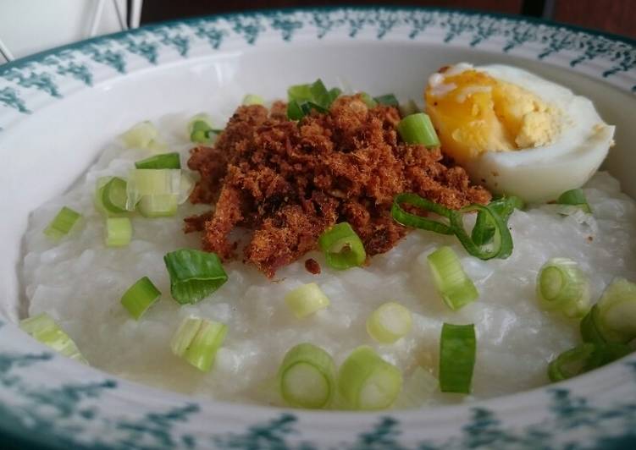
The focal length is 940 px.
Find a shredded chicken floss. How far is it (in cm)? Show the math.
Pixel: (315, 179)
Edges: (190, 197), (462, 169)
Span in pixels = √((462 − 190)² + (197 − 169)²) = 273 px
True span ≈ 7.0 cm
Depth = focal length × true span / span in pixels = 940 × 7.0 / 273 = 24.1 cm
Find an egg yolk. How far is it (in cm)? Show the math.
Pixel: (487, 115)
Edges: (426, 105), (558, 127)
Span in pixels = √((558 − 426)² + (127 − 105)²) = 134 px
True span ≈ 3.7 cm
Depth = focal length × true span / span in pixels = 940 × 3.7 / 134 = 26.0 cm
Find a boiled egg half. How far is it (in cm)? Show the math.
Pixel: (516, 129)
Edges: (424, 94), (599, 163)
Span in pixels = √((599 − 424)² + (163 − 94)²) = 188 px
True span ≈ 5.2 cm
Depth = focal length × true span / span in pixels = 940 × 5.2 / 188 = 26.0 cm
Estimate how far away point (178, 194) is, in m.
0.255
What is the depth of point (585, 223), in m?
0.247
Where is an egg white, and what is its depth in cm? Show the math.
Pixel: (549, 157)
Edges: (498, 193), (589, 101)
Span in pixels = √((589 − 498)² + (193 − 101)²) = 129 px
True span ≈ 3.5 cm
Depth = focal length × true span / span in pixels = 940 × 3.5 / 129 = 25.5 cm
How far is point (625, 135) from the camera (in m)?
0.281
